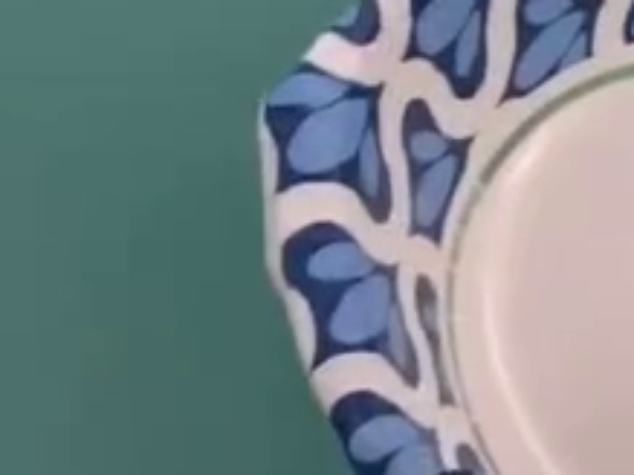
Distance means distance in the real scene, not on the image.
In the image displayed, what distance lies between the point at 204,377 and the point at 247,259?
0.97 inches

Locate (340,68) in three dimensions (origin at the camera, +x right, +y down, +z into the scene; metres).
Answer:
(0.004, -0.025, 0.148)

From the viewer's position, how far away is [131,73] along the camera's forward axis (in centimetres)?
20.2

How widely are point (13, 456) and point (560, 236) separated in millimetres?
106

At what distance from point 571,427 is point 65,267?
98 mm

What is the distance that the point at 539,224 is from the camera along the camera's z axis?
17.6 centimetres

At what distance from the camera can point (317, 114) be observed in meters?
0.144

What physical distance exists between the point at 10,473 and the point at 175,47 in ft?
0.292

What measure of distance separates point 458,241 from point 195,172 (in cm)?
5.5

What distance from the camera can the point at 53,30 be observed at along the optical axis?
205 mm

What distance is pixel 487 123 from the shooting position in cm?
17.2

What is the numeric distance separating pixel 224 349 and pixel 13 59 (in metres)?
0.072

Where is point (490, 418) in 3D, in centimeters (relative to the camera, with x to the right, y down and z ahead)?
(3.1, 3.2, 16.4)

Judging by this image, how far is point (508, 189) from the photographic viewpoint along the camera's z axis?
0.579ft

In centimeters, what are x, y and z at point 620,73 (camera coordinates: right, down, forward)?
(5.9, -3.2, 17.9)

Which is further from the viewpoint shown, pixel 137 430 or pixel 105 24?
pixel 105 24

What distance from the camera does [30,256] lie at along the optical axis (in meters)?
0.187

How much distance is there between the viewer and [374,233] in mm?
143

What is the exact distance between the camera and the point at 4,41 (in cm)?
20.4

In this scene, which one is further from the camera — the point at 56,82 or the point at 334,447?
the point at 56,82
